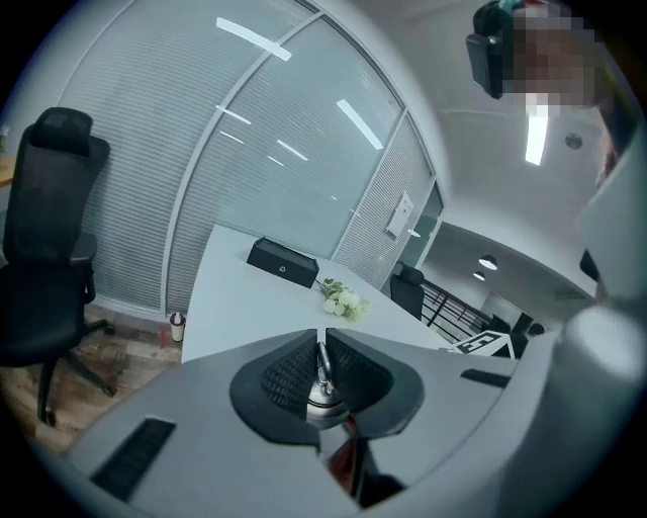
Seen from the camera, which is farther off, the surface at (260, 293) or the surface at (324, 159)? Return JSON.
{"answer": "surface at (324, 159)"}
Point to a black box. Return JSON.
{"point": [283, 262]}
